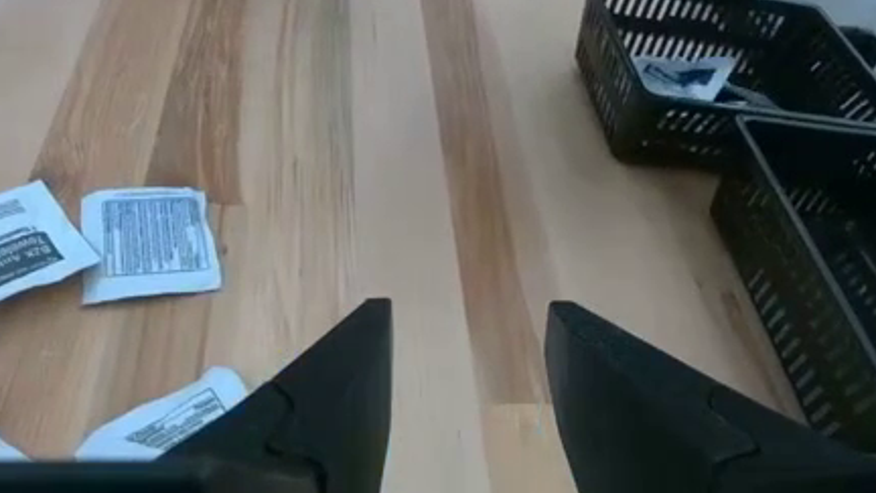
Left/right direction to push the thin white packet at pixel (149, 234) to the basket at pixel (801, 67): right.
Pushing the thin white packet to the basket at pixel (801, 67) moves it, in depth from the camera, farther
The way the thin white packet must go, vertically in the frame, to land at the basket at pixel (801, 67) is up.
